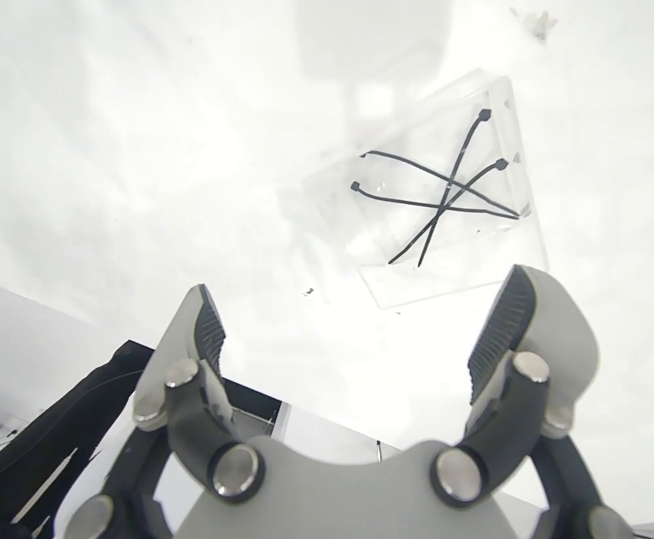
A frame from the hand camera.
Of the point at column 239, row 328 and the point at column 598, row 252, the camera is farther from the point at column 239, row 328.
Of the point at column 25, row 401 and the point at column 538, row 73, the camera is farther from the point at column 25, row 401.
Of the point at column 188, row 405 and the point at column 266, row 291, the camera is farther from the point at column 266, row 291.
Looking through the camera, the point at column 269, row 288 is about 25.4 centimetres away.
As the crow flies, the point at column 598, row 252 to the point at column 538, row 73 is 10.7 centimetres.
The vector from the point at column 239, row 328 to the point at column 269, row 288 has a length of 7.5 centimetres.
The segment joining the point at column 266, row 291 and the point at column 188, row 405 has a length of 18.2 centimetres.
